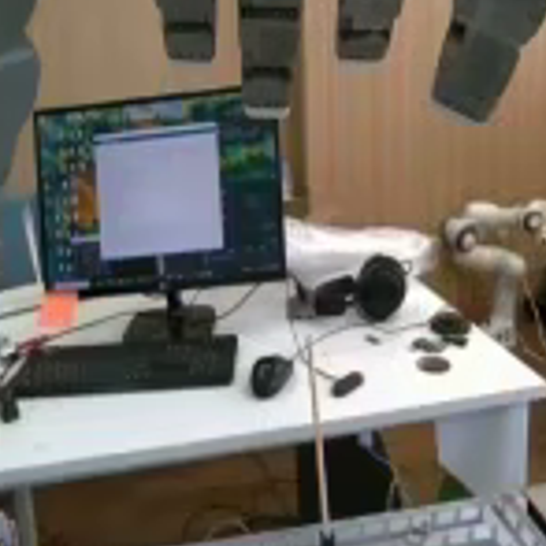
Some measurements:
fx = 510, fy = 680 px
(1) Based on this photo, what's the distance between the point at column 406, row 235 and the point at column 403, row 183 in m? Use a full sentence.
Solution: The distance separating the point at column 406, row 235 and the point at column 403, row 183 is roughly 1.54 metres.
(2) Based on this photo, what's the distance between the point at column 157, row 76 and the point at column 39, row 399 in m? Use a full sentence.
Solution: The distance separating the point at column 157, row 76 and the point at column 39, row 399 is roughly 2.00 metres.
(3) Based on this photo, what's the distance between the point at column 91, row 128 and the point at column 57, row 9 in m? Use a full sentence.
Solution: The distance separating the point at column 91, row 128 and the point at column 57, row 9 is roughly 1.80 metres.
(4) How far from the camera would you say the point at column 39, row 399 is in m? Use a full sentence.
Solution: The distance between the camera and the point at column 39, row 399 comes out to 0.92 metres.
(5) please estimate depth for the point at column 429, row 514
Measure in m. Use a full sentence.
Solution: From the lens, the point at column 429, row 514 is about 0.53 metres away.
